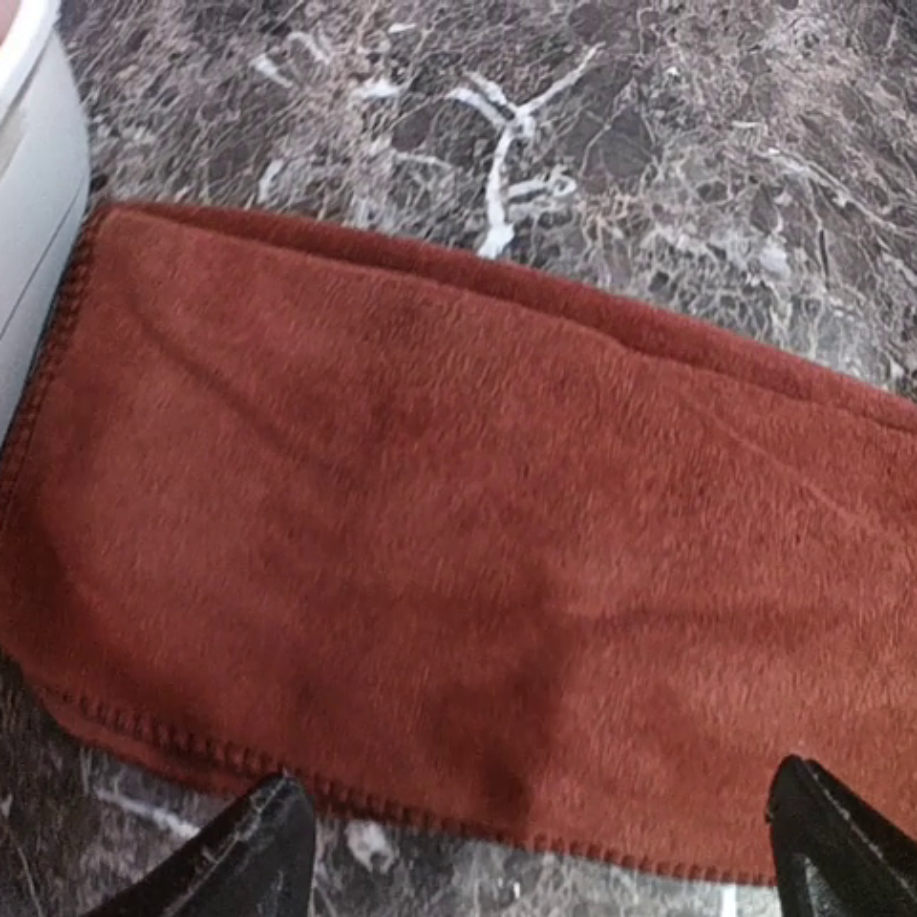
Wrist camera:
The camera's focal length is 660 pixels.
What's the lateral misalignment of the brown towel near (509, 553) relative to the jaws? Answer: left 7 mm
How much higher or lower than the tool line is the brown towel, as seen by the wrist camera? Answer: up 8 mm
Along the gripper's pointing direction, would the brown towel lie beyond a 30 mm advance? Answer: yep
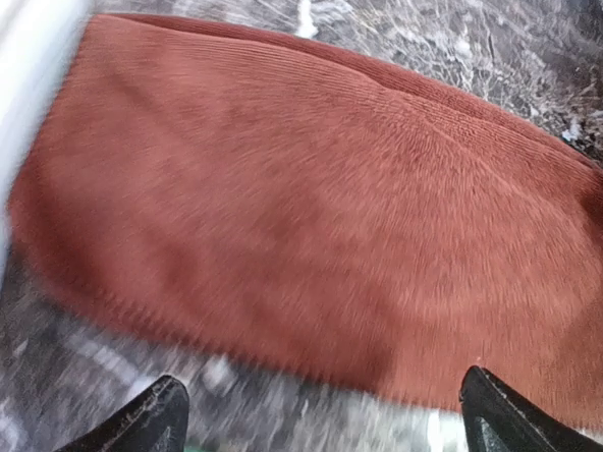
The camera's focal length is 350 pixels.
What's the lateral misalignment of the brown towel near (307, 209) relative to the jaws? Answer: left 7 mm
How much higher or lower than the tool line is the brown towel, as seen by the wrist camera? Answer: up 34 mm
Along the gripper's pointing direction, would the brown towel lie beyond a 80 mm advance? Answer: nope
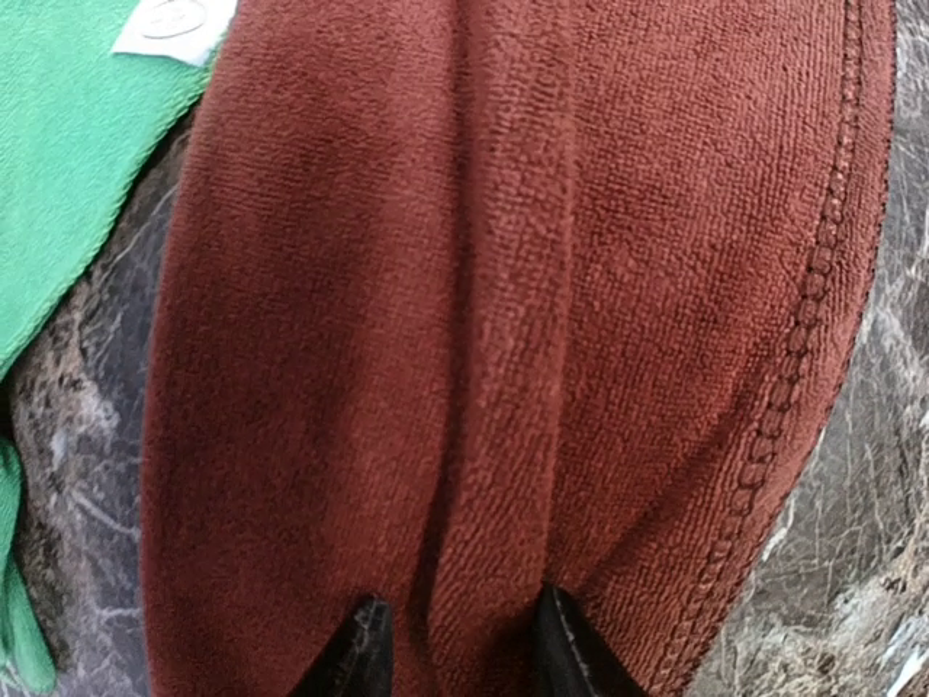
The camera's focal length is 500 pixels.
What's the lateral misalignment of the white tag relative to the jaws? Answer: left 63 mm
How much higher or lower than the tool line is the white tag, as seen by the wrist camera? Answer: up 118 mm
Along the gripper's pointing direction, would the white tag lie beyond a 24 mm advance? Answer: yep
